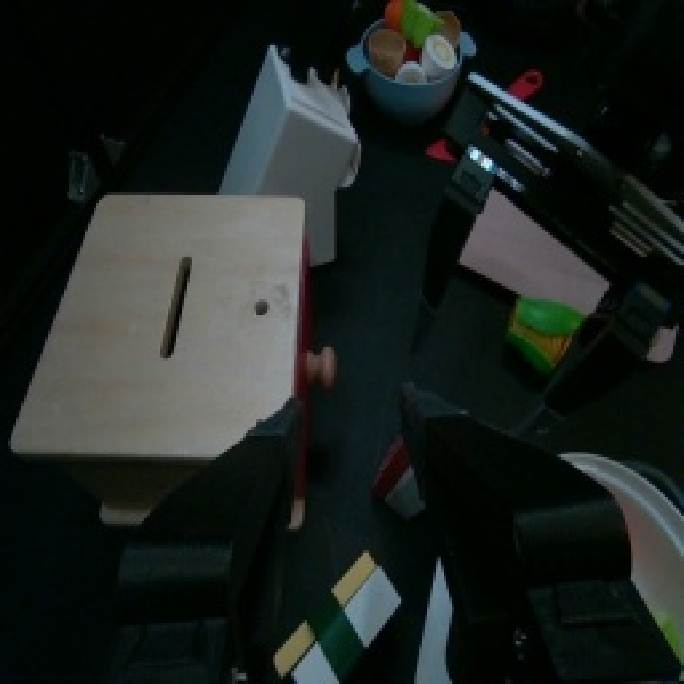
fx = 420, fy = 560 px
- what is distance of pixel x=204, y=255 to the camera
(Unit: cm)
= 27.2
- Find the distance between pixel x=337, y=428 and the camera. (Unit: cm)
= 33.9
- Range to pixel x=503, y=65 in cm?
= 54.9
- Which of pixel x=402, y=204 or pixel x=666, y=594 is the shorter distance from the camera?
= pixel x=666, y=594
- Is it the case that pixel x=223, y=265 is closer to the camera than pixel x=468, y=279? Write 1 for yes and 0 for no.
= 1
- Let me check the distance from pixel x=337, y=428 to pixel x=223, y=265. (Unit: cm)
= 13.4
